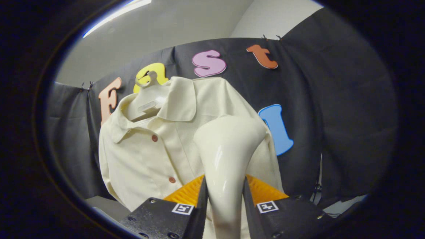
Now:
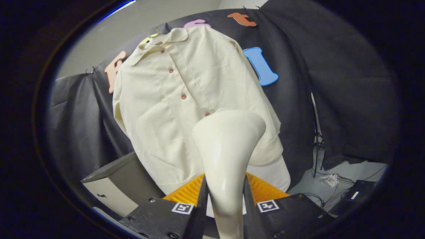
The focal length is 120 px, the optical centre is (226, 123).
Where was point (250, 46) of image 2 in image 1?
[269, 103]
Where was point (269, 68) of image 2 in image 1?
[286, 133]
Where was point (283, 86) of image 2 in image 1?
[297, 154]
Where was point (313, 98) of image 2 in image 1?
[321, 159]
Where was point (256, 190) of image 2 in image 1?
on the gripper
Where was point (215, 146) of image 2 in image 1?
moved
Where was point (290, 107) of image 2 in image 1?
[298, 173]
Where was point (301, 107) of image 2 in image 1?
[309, 170]
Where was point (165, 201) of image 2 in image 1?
on the gripper
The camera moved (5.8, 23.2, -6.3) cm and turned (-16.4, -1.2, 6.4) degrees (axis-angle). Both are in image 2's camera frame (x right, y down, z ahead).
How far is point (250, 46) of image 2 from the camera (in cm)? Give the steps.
Same point in image 1: (269, 103)
Lens distortion: too large to triangulate
Depth ≈ 58.1 cm
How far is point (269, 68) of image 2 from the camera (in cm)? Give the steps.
Same point in image 1: (286, 133)
Lens distortion: too large to triangulate
Depth ≈ 60.5 cm
